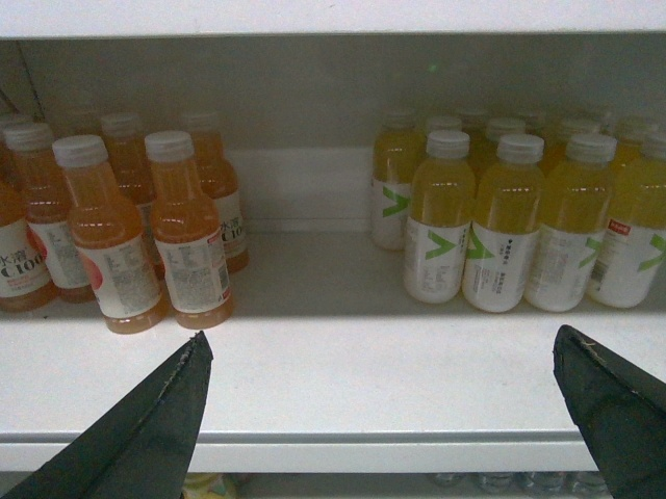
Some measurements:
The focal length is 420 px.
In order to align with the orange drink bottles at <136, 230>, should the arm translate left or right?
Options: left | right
left
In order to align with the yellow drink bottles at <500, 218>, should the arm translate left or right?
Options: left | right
right
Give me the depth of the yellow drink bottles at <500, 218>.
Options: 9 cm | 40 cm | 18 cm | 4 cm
40 cm
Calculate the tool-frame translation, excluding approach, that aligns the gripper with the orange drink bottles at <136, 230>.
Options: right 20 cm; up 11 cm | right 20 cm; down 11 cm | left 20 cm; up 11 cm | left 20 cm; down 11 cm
left 20 cm; down 11 cm
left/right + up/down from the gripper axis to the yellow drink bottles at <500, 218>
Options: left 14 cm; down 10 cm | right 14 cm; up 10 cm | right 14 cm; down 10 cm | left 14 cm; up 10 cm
right 14 cm; down 10 cm
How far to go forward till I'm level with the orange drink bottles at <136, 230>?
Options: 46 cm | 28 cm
28 cm
